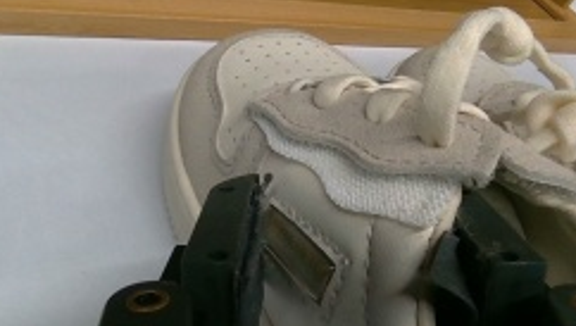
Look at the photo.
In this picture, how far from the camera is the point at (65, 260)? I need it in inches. The camera is 5.1 in from the point at (65, 260).
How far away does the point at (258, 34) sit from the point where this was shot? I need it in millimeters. Maybe 157 mm.
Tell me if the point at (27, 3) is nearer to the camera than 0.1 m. no
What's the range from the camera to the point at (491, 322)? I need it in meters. About 0.070 m from the camera.
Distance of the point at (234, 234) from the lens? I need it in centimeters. Somewhere near 7.7 cm.
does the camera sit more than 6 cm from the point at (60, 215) yes
